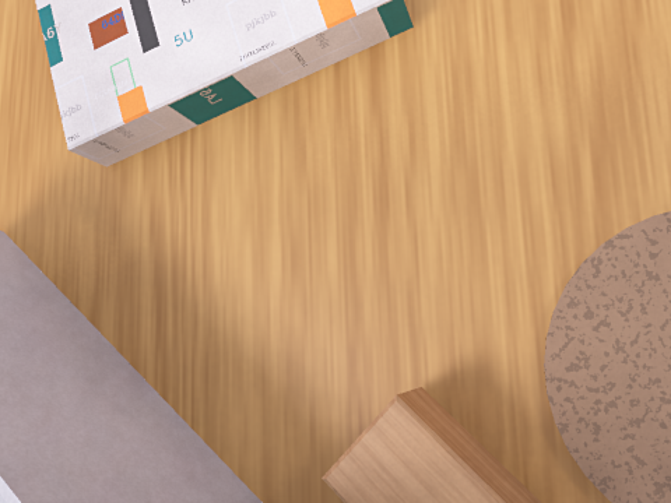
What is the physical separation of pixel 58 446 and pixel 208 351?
63 millimetres

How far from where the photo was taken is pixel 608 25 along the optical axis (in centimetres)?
18.7

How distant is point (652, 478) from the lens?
16.1 centimetres

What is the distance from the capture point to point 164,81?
0.684 ft

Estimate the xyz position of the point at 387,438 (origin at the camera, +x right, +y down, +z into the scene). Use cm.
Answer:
(1.3, 4.6, 15.1)

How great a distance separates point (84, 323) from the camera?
0.737 ft

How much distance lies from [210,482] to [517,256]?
0.12 metres

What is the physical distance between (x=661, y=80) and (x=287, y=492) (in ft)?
0.56

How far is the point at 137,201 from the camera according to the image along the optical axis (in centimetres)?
23.0

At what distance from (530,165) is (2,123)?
208 mm

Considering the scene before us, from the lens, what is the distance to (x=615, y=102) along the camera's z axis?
0.601 feet

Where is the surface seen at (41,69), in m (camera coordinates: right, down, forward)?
(-0.118, -0.074, 0.254)

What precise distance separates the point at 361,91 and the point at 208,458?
131mm

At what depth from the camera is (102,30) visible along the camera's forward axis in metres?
0.22

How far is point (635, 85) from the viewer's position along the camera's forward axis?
0.18 meters

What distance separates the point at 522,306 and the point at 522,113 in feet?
0.20

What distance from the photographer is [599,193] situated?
7.11 inches

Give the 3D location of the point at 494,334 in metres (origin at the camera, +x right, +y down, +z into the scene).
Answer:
(0.048, 0.025, 0.184)
